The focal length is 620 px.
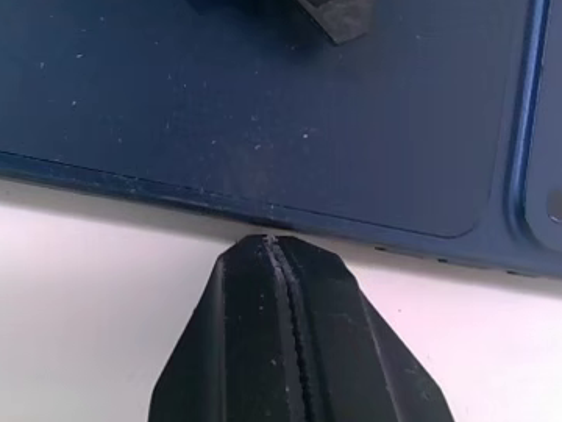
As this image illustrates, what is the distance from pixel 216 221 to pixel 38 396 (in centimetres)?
4.2

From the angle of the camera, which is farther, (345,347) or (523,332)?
(523,332)

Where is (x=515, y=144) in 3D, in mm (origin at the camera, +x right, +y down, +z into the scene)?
(46, -13, 127)

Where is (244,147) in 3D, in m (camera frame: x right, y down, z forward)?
(-0.006, -0.010, 0.100)

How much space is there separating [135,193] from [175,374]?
0.119ft

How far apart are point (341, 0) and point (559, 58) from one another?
0.184 ft

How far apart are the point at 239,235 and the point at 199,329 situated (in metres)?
0.037

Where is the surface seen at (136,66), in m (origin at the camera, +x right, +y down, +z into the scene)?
(-0.023, -0.023, 0.095)

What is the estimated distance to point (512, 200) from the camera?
12.5cm

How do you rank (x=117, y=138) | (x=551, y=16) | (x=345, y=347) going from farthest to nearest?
(x=551, y=16)
(x=117, y=138)
(x=345, y=347)

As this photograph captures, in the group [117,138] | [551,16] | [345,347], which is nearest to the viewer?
[345,347]

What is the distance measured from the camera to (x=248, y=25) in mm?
103

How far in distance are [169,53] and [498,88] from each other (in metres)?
0.067

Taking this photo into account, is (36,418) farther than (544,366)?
No

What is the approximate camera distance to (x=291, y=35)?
10.6 cm

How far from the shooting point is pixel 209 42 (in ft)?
0.328

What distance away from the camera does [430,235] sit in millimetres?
113

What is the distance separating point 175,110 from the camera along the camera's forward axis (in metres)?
0.096

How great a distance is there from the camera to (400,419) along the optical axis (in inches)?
2.41

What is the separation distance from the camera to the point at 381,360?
0.222 ft

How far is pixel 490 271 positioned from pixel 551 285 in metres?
0.019

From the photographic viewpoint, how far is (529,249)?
0.126 m

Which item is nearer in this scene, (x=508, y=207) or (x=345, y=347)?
(x=345, y=347)
